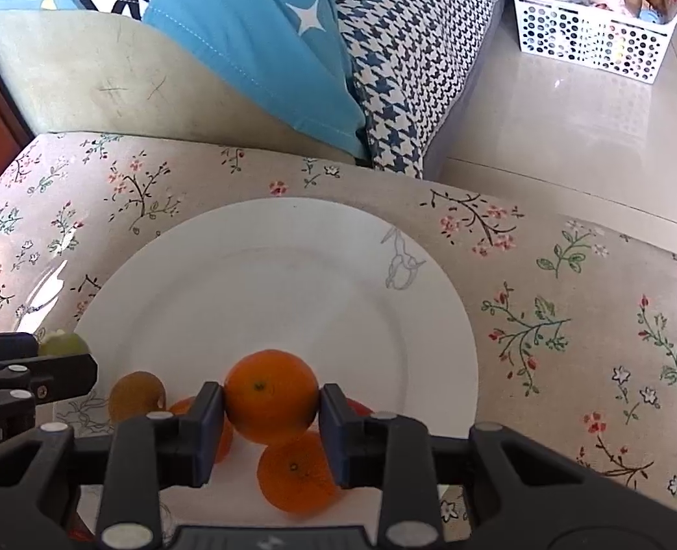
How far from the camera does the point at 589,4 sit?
805mm

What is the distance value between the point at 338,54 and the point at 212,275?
0.157 meters

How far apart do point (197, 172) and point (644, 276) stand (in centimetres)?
28.2

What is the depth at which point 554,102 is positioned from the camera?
898 mm

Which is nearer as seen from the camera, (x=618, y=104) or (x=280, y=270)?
(x=280, y=270)

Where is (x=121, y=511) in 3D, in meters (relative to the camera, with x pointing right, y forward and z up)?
(-0.030, 0.058, -0.034)

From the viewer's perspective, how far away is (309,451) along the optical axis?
17.1 centimetres

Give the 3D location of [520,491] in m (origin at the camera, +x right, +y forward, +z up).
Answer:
(0.029, 0.066, -0.033)

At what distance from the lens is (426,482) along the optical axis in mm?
72

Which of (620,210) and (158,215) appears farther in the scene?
(620,210)

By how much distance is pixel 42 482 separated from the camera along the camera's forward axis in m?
0.059

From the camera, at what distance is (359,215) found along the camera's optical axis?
0.253 meters

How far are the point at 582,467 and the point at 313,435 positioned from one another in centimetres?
12.3

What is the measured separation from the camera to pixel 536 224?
0.834 feet

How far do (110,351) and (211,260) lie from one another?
0.074 meters

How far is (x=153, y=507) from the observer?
60 millimetres

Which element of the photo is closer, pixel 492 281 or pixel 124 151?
pixel 492 281

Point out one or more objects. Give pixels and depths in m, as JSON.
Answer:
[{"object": "orange", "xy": [272, 395], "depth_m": 0.135}, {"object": "floral cloth", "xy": [566, 312], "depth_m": 0.222}, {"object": "small brownish fruit", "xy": [137, 395], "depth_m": 0.194}]
